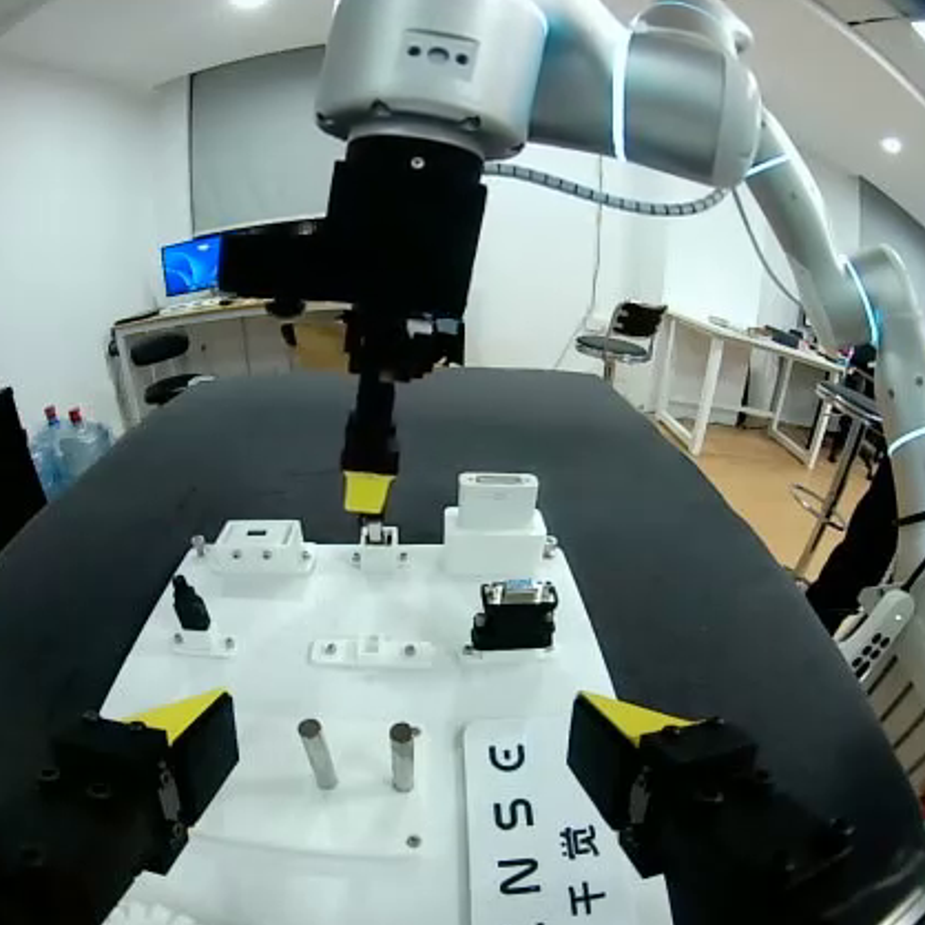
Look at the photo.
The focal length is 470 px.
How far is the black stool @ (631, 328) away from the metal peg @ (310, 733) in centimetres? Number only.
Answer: 218.9
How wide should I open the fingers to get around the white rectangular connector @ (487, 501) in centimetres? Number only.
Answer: 3.2
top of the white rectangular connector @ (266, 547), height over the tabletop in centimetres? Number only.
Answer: 2.7
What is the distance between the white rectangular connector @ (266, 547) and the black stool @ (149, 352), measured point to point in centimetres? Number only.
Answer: 213.7
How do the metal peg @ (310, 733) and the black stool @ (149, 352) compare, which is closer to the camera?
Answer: metal peg
